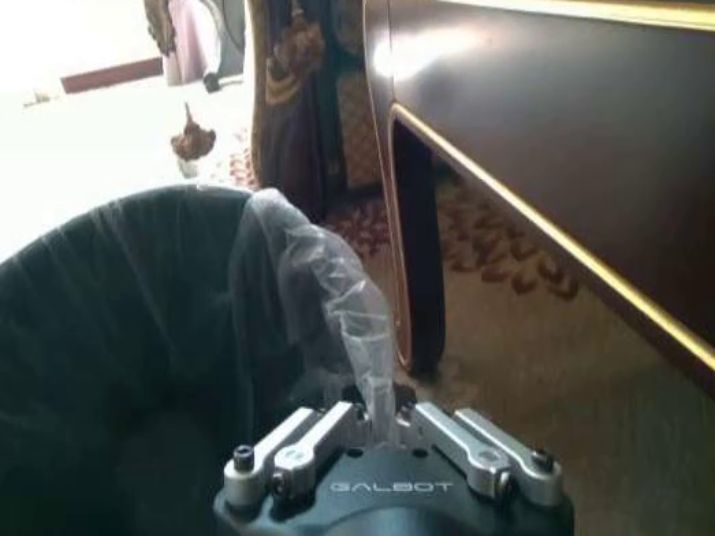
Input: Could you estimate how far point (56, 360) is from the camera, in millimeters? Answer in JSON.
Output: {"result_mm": 208}
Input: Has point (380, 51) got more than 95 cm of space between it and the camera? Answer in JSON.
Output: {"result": false}
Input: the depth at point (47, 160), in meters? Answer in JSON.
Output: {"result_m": 1.820}
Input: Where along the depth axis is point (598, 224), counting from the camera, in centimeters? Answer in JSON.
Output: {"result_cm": 22.2}
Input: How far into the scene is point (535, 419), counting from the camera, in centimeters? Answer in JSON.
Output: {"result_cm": 57.5}
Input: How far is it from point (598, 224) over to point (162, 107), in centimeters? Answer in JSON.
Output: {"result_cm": 246.0}
